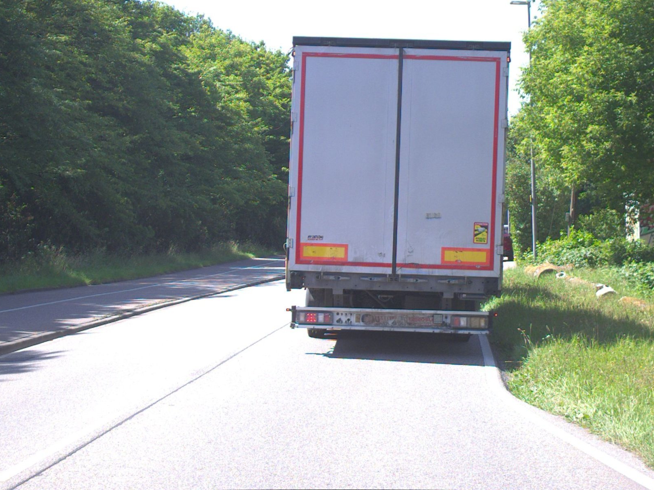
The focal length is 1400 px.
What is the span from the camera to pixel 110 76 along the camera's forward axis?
48824mm

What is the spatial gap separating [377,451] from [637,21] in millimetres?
26472

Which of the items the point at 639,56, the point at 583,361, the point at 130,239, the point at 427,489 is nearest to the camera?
the point at 427,489

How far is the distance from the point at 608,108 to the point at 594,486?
2701cm

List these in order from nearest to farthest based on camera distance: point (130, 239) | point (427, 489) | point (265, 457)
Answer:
point (427, 489) → point (265, 457) → point (130, 239)

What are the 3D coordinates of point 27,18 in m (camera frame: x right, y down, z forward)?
(-8.88, -6.69, 41.57)

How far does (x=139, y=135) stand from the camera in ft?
194

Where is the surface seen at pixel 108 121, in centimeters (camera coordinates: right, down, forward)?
(-747, -420, 4801)

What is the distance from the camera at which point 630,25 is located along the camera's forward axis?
114 ft

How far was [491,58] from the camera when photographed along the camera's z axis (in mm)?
15885

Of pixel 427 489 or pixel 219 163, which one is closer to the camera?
pixel 427 489

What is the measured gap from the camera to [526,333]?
710 inches

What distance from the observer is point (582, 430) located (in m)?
10.7

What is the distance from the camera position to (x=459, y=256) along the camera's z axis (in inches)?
629

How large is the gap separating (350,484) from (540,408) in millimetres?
4537

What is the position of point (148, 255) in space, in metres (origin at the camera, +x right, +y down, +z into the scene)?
(-6.49, 0.39, 50.93)

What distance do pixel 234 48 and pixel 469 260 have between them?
211 ft

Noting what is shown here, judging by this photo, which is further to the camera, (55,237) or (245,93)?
(245,93)

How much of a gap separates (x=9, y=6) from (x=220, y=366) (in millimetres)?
21812

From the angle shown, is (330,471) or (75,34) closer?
(330,471)

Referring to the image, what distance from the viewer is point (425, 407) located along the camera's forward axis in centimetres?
1206

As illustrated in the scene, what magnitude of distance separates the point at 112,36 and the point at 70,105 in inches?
383

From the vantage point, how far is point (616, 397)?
1143 centimetres
